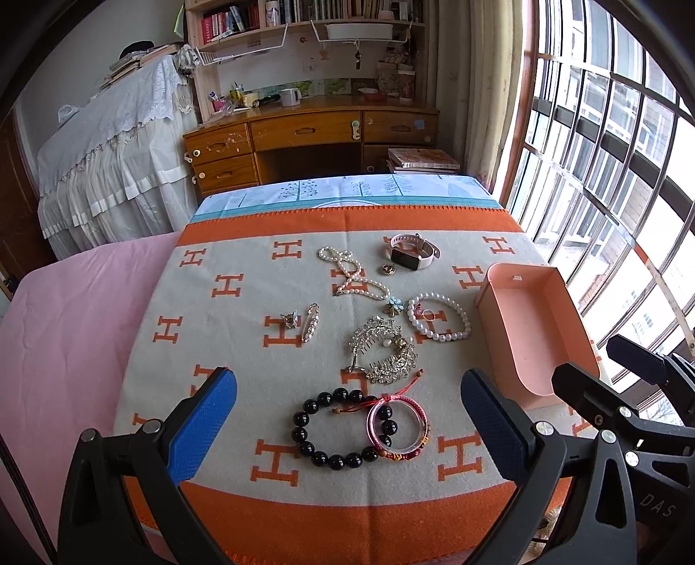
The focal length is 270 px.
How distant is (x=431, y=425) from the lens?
0.226 metres

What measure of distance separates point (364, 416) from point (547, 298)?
0.303 meters

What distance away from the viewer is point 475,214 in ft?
1.487

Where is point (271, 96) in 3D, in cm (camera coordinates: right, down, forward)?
(-42.2, -112.6, 117.0)

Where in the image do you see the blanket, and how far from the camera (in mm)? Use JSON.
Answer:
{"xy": [243, 348], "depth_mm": 291}

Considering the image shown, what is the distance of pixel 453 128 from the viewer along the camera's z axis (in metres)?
0.918

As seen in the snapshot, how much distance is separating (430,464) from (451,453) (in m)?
0.023

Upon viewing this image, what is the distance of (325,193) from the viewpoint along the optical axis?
51.7 centimetres

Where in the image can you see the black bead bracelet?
(337, 428)

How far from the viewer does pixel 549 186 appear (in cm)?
68.7

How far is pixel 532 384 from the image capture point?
0.773ft

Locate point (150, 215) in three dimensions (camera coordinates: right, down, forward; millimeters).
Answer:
(-1039, -420, 1097)

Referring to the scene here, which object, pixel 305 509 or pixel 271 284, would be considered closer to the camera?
pixel 305 509

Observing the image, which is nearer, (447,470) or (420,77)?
(447,470)

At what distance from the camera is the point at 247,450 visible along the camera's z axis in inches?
8.47

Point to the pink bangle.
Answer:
[398, 428]

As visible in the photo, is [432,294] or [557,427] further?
[432,294]

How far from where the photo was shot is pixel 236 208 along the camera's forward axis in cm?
50.4

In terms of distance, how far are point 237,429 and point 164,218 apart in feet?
4.464

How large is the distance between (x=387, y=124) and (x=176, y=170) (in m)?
1.042
